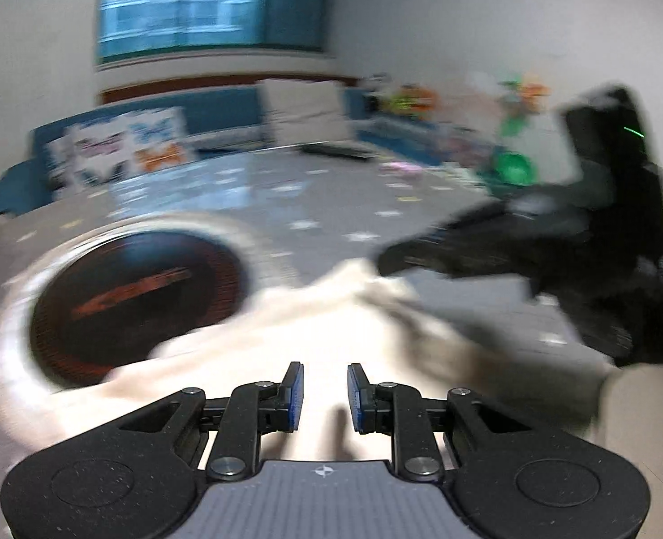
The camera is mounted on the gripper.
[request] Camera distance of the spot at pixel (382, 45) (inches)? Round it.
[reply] Looks like 86 in.
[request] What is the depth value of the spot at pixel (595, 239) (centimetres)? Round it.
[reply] Looks like 13 cm.
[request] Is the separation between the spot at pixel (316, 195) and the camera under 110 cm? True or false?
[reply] True
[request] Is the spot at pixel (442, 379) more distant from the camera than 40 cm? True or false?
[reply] False
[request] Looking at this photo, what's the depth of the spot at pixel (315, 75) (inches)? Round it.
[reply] 99 in from the camera.
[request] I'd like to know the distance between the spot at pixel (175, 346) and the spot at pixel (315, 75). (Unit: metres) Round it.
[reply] Approximately 2.88 m.
